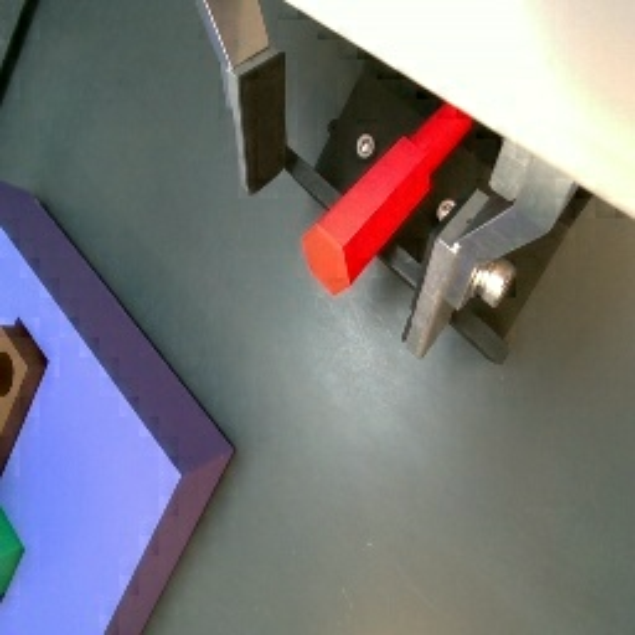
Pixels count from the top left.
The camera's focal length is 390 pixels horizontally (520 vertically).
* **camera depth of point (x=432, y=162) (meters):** 0.164
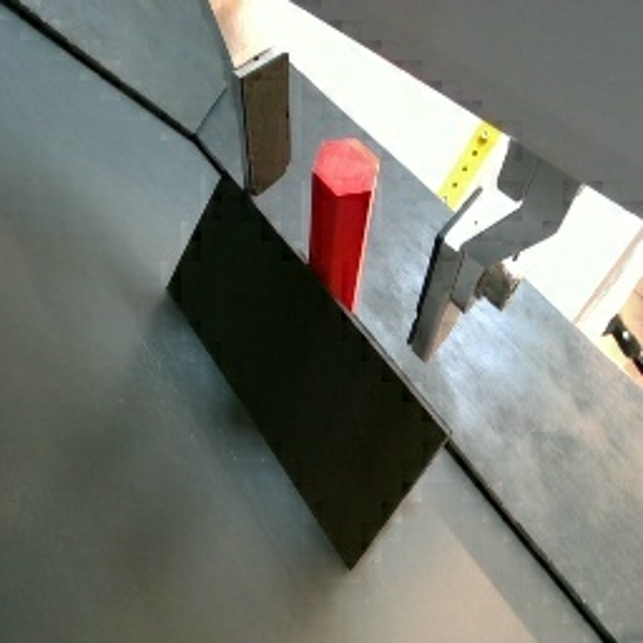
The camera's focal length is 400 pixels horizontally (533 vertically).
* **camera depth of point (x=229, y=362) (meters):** 0.161
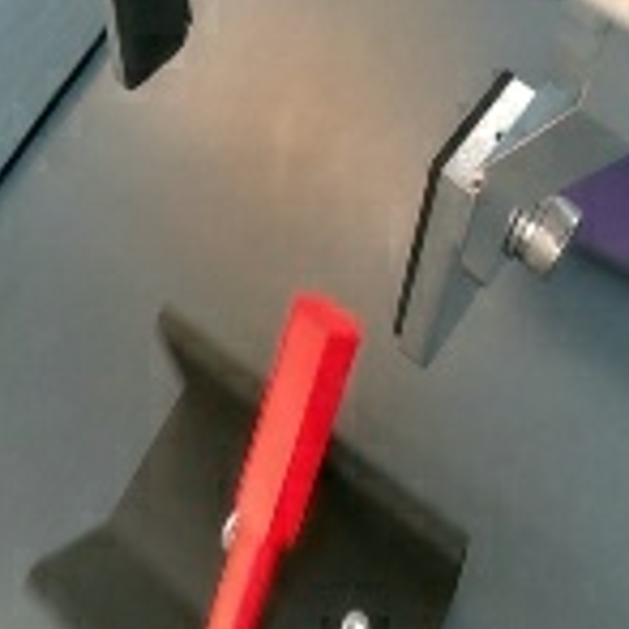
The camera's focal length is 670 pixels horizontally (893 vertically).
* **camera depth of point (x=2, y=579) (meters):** 0.257
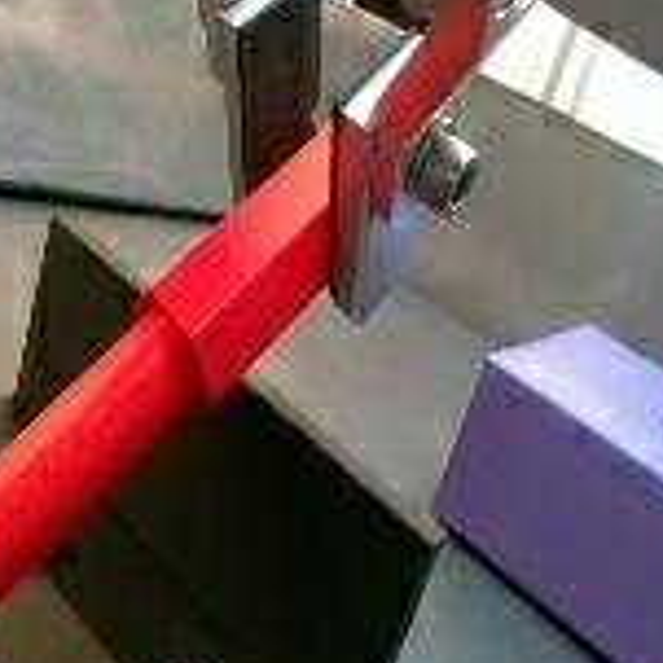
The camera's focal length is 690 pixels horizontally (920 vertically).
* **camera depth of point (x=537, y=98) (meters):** 0.543
